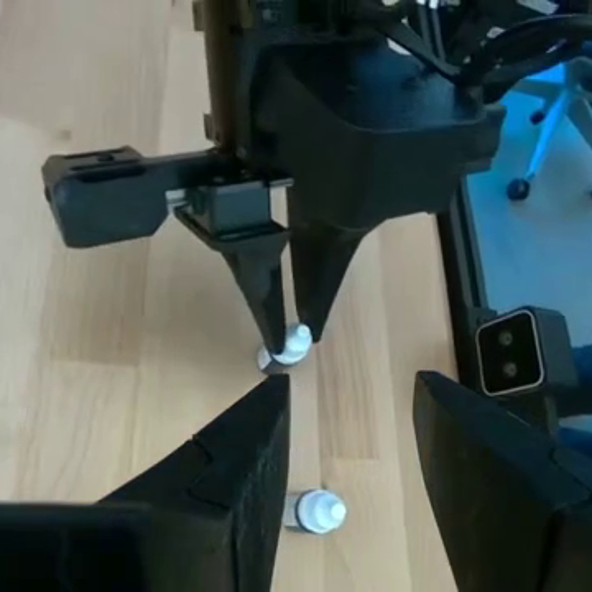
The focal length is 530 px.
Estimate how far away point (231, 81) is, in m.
0.181
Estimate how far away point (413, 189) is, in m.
0.158
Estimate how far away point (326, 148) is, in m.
0.155
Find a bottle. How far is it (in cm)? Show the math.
Pixel: (318, 510)
Opposite edges: (314, 489), (314, 533)
Size in the image = 533 - 489 = 44 px
True size ≈ 1.8 cm
Depth = focal length · true size / size in the image = 530 · 1.8 / 44 = 21.7 cm
